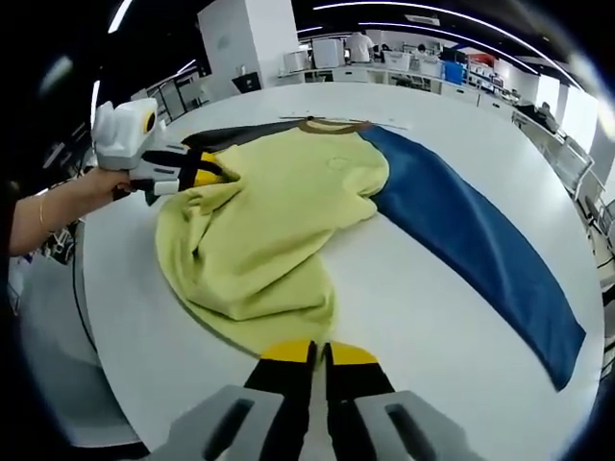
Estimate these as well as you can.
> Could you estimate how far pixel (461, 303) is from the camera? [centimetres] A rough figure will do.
12 cm.
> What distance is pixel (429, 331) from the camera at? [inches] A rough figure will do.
4 in.
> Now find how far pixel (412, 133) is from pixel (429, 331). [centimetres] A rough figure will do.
32 cm.
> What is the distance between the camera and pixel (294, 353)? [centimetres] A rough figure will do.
9 cm.
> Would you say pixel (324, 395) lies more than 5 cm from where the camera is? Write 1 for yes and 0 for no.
1
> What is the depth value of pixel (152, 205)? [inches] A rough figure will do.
11 in.
